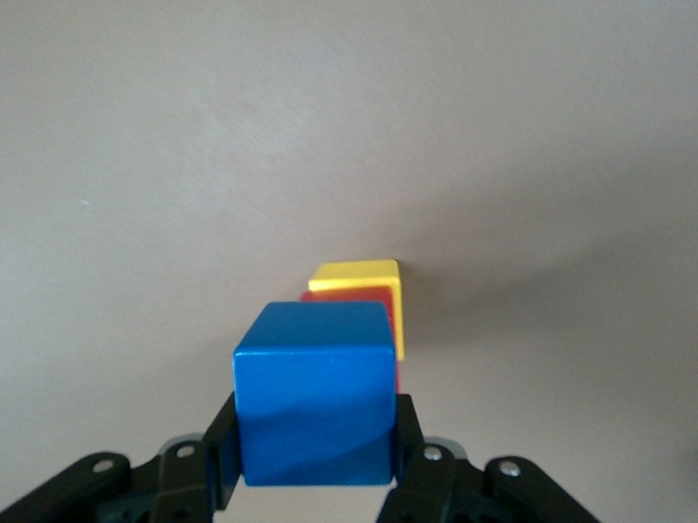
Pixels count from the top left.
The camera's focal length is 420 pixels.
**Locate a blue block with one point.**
(314,393)

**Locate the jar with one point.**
no jar in this image

